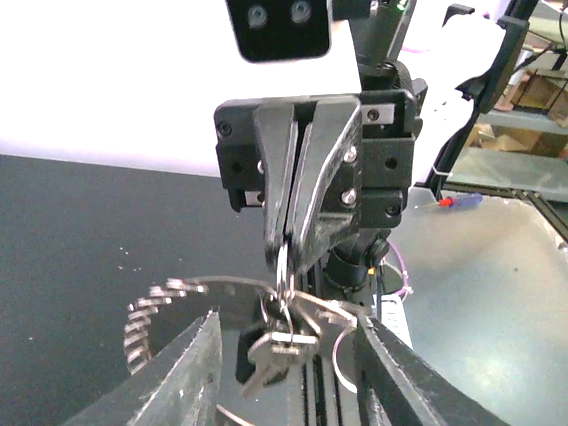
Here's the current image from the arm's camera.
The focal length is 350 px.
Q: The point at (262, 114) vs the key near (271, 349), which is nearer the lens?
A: The key near (271, 349).
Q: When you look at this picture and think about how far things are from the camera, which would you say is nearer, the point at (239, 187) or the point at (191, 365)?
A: The point at (191, 365).
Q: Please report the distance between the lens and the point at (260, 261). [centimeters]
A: 56.3 cm.
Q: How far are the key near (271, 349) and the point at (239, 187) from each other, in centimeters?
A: 10.6 cm.
